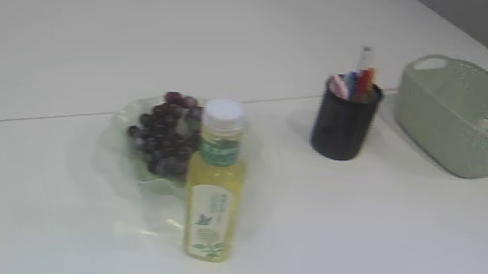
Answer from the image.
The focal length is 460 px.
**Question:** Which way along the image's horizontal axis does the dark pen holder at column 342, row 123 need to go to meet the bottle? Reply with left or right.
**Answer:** Left.

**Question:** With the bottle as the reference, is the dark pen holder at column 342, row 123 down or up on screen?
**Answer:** Up.

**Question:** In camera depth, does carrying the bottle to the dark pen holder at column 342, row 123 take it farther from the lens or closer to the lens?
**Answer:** Farther.

